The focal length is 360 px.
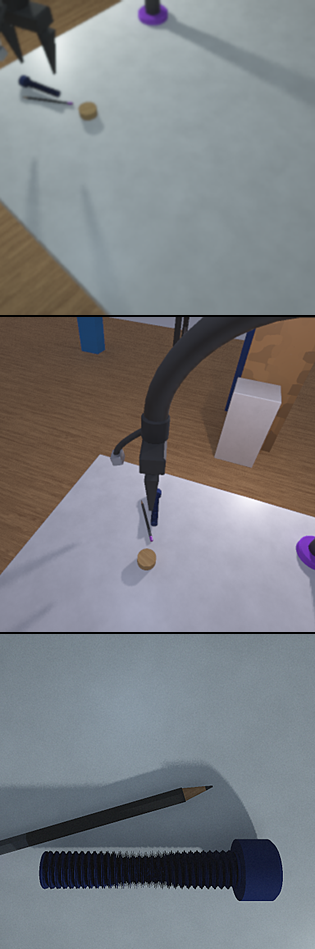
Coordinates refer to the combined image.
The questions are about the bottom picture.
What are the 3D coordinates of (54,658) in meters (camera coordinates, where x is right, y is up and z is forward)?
(-0.050, 0.064, 0.168)

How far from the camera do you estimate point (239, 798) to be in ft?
0.630

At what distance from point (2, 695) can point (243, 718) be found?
0.394 ft

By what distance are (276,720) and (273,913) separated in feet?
0.366

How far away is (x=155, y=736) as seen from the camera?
7.12 inches

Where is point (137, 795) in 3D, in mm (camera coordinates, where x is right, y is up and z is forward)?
(-11, -2, 189)

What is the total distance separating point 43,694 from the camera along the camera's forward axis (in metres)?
0.172

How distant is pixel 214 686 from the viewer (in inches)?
6.91

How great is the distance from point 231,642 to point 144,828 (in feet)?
0.335

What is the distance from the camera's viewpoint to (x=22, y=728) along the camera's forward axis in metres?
0.176

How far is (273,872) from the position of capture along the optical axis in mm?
172

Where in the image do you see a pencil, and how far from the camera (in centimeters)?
[86, 822], 18.4 centimeters

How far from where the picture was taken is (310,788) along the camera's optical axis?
0.631 ft

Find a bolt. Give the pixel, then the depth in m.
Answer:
[214, 869], 0.178 m

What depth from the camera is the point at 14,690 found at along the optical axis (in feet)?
0.561

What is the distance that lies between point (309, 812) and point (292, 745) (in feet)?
0.125
